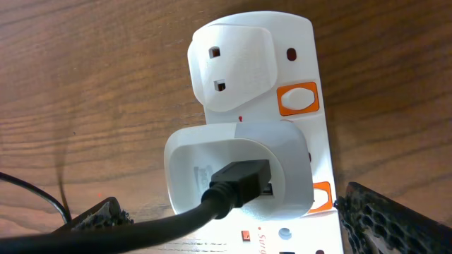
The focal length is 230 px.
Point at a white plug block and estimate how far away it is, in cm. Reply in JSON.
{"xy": [231, 50], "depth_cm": 12.4}
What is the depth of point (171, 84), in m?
0.168
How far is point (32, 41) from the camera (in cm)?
20.2
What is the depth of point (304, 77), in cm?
12.1
